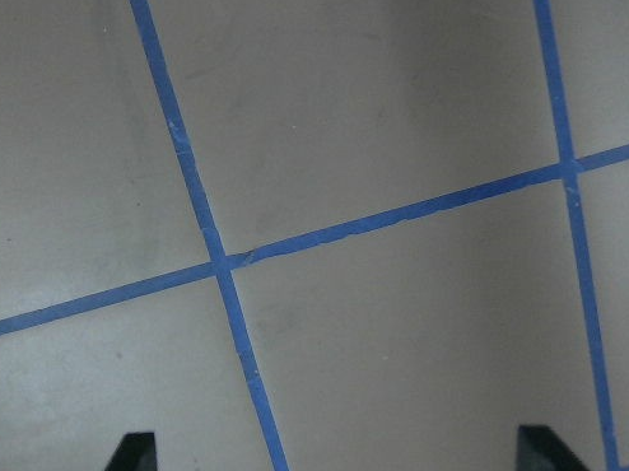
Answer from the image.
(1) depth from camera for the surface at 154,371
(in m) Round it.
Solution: 0.40 meters
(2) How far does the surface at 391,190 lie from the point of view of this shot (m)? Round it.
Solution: 0.39 meters
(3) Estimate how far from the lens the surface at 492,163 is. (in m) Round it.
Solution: 0.39 meters
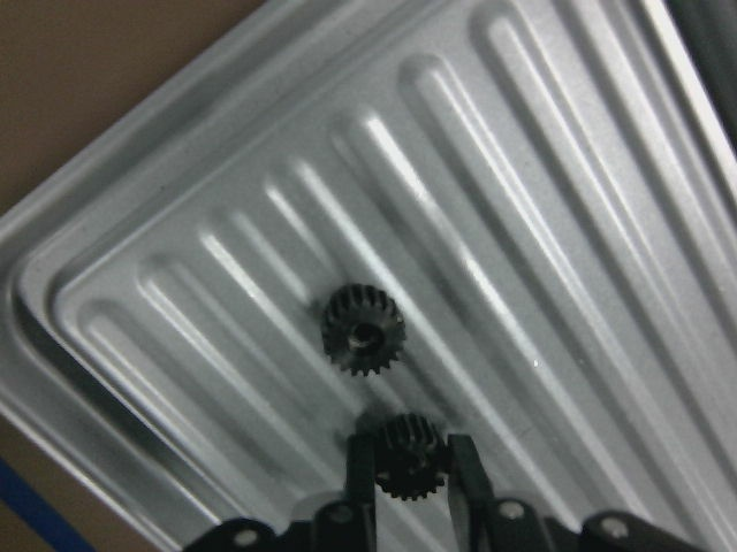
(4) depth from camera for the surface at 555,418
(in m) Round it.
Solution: 0.16 meters
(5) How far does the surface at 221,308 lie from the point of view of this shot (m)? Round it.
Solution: 0.14 meters
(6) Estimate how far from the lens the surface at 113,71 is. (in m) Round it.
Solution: 0.12 meters
